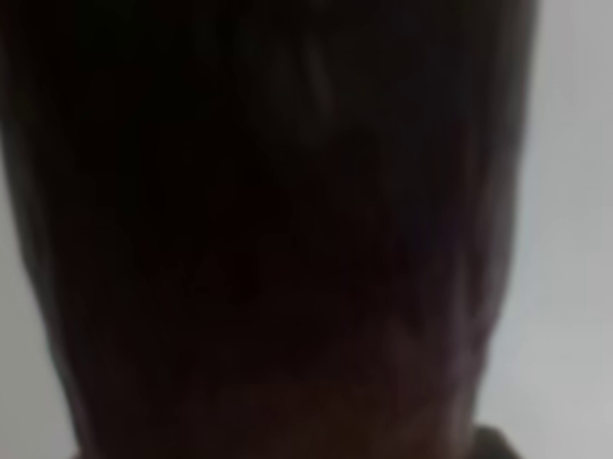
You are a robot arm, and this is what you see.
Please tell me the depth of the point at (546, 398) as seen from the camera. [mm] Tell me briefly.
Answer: The point at (546, 398) is at a depth of 240 millimetres.
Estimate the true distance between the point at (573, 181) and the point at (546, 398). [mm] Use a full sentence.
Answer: Measured point to point, the point at (573, 181) and the point at (546, 398) are 43 millimetres apart.
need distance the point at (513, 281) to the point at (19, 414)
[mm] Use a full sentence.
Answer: The estimated distance from the point at (19, 414) to the point at (513, 281) is 96 millimetres.
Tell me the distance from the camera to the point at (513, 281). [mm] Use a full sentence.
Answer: In camera coordinates, the point at (513, 281) has a depth of 234 millimetres.
